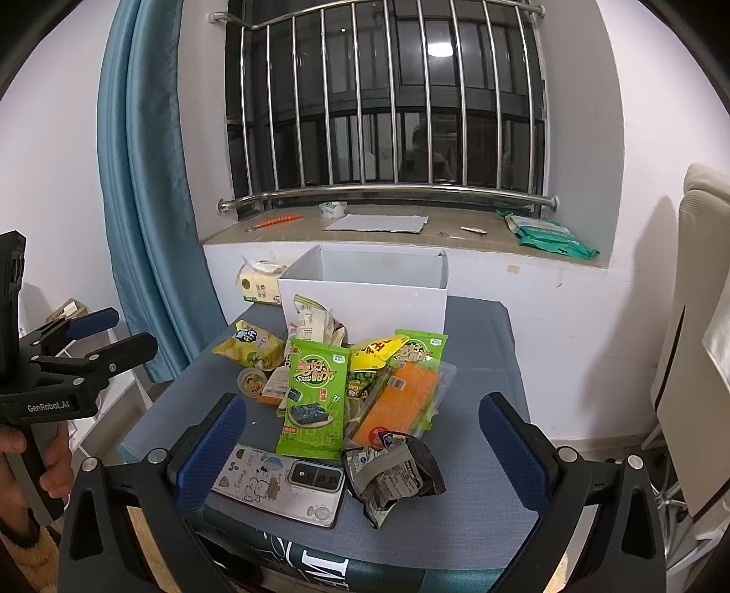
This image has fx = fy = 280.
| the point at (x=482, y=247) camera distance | 59cm |
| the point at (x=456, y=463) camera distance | 28cm |
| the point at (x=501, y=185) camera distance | 90cm |
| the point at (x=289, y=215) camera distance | 103cm |
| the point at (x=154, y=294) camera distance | 69cm |
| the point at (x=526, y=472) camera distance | 7cm |
